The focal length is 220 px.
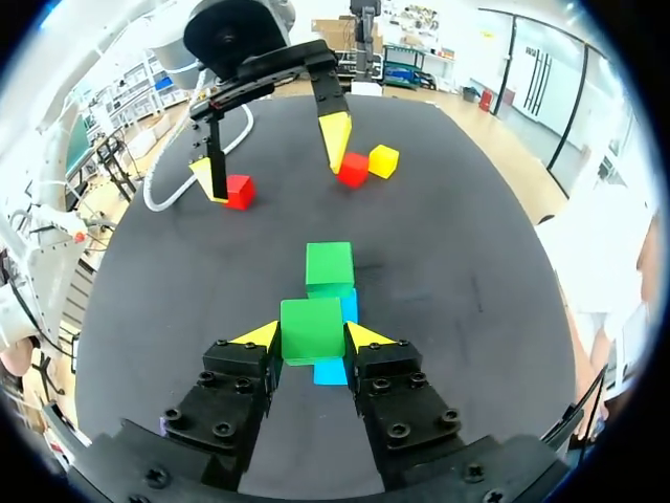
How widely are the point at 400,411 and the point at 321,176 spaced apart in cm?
27.1

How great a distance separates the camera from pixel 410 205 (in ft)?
0.812

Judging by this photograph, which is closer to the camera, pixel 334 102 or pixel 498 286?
pixel 334 102

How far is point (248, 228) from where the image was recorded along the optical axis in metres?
0.234

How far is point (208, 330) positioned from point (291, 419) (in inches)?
4.14

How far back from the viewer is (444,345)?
15.6cm

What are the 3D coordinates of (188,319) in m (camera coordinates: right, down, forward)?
(-0.126, 0.071, 0.176)

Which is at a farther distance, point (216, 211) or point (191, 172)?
point (191, 172)

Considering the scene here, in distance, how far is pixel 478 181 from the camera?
278 millimetres

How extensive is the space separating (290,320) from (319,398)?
0.307 ft

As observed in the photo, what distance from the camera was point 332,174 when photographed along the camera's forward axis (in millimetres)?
282

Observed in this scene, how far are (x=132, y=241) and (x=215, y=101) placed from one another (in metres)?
0.230

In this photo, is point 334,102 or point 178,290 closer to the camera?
point 334,102

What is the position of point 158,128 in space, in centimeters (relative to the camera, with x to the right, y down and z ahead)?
(-225.3, -161.3, 214.1)

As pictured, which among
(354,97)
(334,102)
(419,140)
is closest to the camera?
(334,102)

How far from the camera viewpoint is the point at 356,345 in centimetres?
7.7

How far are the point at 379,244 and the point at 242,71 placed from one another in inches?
8.07

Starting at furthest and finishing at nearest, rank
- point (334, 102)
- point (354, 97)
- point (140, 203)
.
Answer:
point (354, 97) → point (140, 203) → point (334, 102)

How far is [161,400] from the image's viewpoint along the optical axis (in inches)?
4.95

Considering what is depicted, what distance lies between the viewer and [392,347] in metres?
0.073

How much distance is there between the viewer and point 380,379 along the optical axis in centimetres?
6.1

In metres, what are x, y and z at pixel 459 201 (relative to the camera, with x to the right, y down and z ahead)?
(0.185, -0.057, 0.252)

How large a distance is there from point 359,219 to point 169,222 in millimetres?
246
